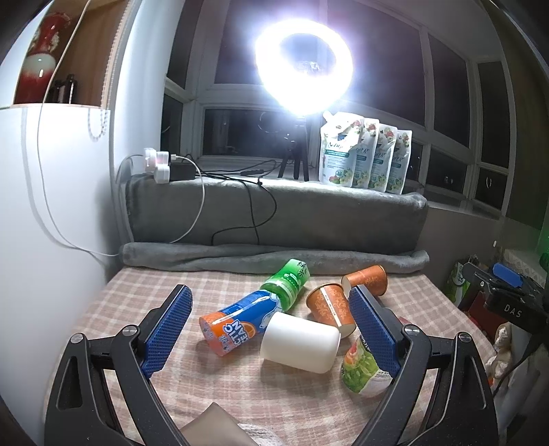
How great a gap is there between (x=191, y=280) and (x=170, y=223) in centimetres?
15.0

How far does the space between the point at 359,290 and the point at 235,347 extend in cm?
22.9

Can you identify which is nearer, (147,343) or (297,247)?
(147,343)

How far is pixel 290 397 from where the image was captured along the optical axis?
206mm

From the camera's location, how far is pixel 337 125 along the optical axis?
54.0 centimetres

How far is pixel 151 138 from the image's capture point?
59.7cm

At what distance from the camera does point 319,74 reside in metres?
0.465

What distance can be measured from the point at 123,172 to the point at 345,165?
61.4 cm

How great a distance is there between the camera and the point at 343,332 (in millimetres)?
291

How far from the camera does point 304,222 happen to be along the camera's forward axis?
0.489 metres

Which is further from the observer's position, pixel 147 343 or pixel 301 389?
pixel 301 389

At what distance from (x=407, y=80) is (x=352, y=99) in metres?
0.545

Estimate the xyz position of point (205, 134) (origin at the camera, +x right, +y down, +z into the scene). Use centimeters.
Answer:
(-38.7, -55.2, 111.4)

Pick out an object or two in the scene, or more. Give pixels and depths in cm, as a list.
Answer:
- white cup (298, 343): 23.3 cm
- green bottle (287, 284): 35.2 cm
- patterned orange cup (330, 305): 31.2 cm
- orange-and-blue bottle (233, 322): 26.4 cm

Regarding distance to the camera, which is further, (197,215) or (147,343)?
(197,215)

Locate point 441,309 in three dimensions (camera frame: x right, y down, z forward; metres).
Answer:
(0.402, 0.191, 0.348)

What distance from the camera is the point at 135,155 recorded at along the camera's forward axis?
50.3cm

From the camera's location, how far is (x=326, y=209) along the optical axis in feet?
1.576
